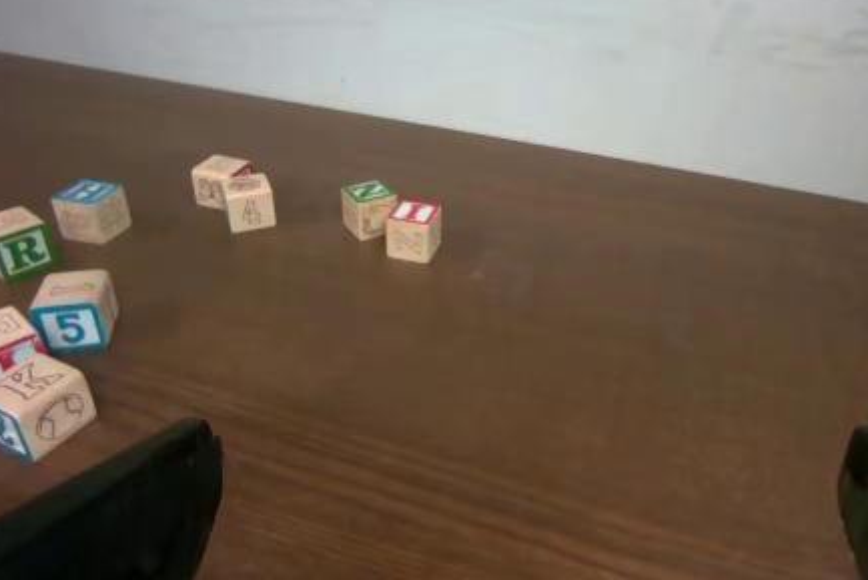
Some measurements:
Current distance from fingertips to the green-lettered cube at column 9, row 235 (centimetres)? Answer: About 41.9 cm straight-line.
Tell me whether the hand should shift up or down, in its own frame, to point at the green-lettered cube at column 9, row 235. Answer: Move down.
